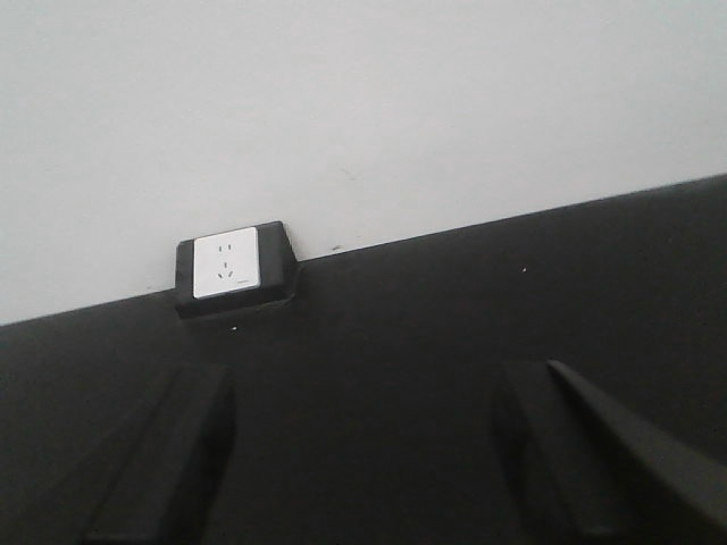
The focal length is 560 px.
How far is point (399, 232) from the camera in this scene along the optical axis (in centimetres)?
76.0

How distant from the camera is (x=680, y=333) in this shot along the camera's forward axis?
48.9 centimetres

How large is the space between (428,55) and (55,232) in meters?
0.544

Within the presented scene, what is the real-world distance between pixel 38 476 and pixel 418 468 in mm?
371

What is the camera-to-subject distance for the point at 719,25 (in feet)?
2.057

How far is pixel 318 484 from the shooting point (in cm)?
44.8

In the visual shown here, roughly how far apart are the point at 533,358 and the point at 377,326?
17.1 cm

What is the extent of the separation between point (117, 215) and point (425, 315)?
1.433 ft

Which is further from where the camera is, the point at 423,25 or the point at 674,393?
the point at 423,25

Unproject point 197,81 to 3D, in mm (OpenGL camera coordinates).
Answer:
(-195, 204, -664)

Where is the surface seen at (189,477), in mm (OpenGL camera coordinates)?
(-28, -36, -90)

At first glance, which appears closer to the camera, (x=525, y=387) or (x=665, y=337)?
(x=525, y=387)

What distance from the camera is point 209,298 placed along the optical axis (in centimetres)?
70.4

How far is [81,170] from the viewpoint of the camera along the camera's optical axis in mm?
720

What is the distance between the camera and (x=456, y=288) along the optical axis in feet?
2.064

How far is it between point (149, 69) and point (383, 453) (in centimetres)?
50.4

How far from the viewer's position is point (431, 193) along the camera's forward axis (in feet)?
2.397

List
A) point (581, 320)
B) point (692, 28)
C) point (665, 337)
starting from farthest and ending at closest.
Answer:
point (692, 28), point (581, 320), point (665, 337)

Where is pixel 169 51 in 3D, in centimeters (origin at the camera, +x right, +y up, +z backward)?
(-22.2, 23.3, -64.9)

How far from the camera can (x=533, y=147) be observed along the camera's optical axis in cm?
69.8

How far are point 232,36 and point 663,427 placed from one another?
1.875ft

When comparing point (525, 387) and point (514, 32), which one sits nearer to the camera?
point (525, 387)

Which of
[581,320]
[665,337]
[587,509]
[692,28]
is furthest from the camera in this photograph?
[692,28]
